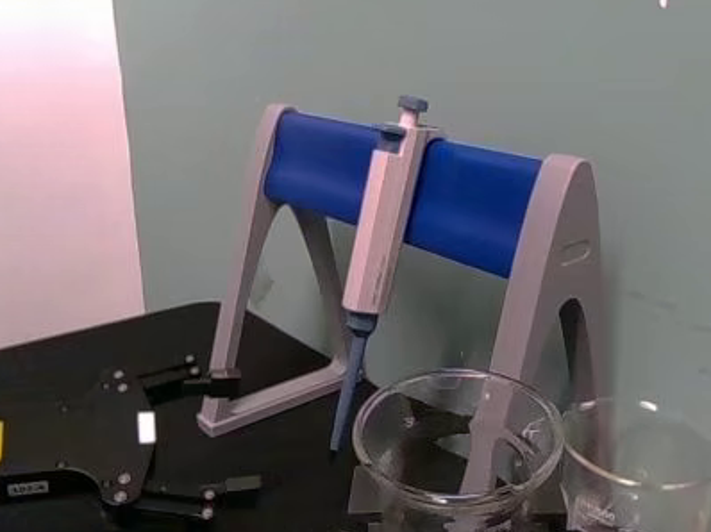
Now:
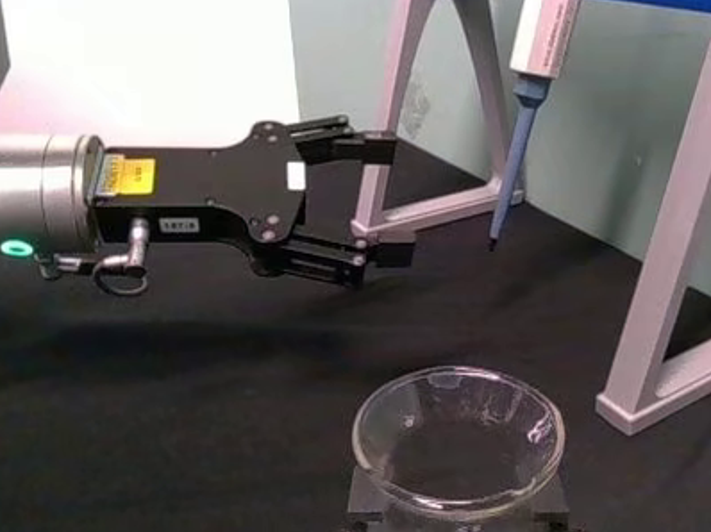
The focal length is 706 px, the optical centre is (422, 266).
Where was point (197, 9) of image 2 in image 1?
[34, 177]
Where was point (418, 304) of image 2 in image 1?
[265, 507]
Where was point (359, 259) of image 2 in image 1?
[208, 512]
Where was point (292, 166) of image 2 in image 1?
[142, 417]
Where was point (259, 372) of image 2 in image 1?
out of view
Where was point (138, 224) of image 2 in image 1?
out of view
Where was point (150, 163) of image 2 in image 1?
out of view
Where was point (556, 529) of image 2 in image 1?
on the gripper
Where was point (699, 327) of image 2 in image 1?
hidden
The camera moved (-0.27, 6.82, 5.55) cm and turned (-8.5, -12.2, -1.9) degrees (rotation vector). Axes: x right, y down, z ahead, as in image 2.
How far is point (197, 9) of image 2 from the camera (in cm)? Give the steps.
Same point in image 1: (34, 177)
Lens distortion: small
With the camera's turn undone = (34, 177) rotated by (8.5, 12.2, 1.9) degrees = (208, 70)
Parallax in y = 70 - 9 = 61 px
Pixels from centre = 70 - 266 = -196 px
Depth = (focal length * move down - pixels from centre * move ahead) / parallax = (706 * 6.82 - (-196) * 5.55) / 61 = (4814.92 - (-1087.8)) / 61 = 5902.72 / 61 = 96.8 cm
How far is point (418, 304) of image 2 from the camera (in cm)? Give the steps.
Same point in image 1: (265, 507)
Lens distortion: small
With the camera's turn undone = (265, 507) rotated by (8.5, 12.2, 1.9) degrees = (415, 388)
Parallax in y = 388 - 304 = 84 px
Pixels from centre = 388 - 266 = 122 px
Depth = (focal length * move down - pixels from centre * move ahead) / parallax = (706 * 6.82 - 122 * 5.55) / 84 = (4814.92 - 677.1) / 84 = 4137.82 / 84 = 49.3 cm
